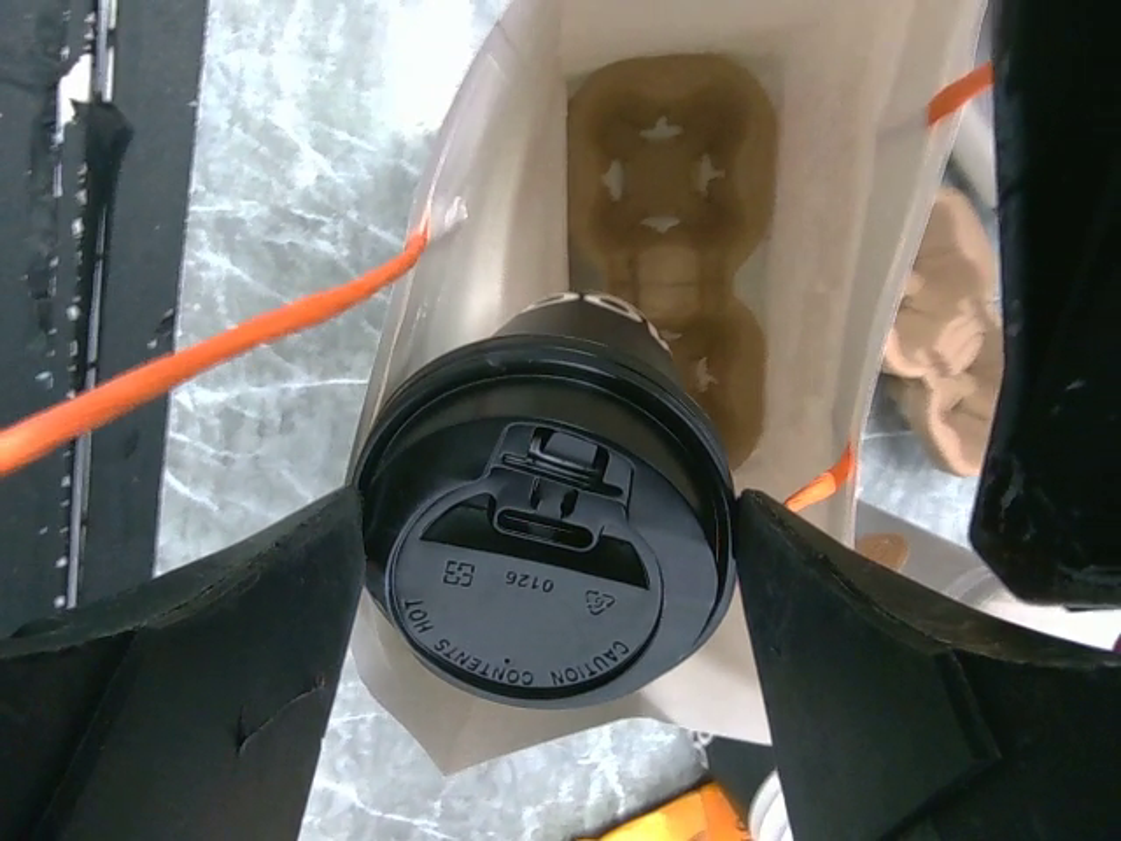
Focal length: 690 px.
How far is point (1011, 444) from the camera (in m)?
0.082
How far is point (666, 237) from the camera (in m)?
0.364
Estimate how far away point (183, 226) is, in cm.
32.2
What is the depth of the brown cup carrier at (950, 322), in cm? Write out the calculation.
True size ≈ 15.6 cm
Edges: (926, 445), (973, 209)
Size in pixels = √((973 − 926)² + (445 − 209)²) = 241 px
Distance = focal length × true size / size in pixels = 690 × 15.6 / 241 = 44.7 cm
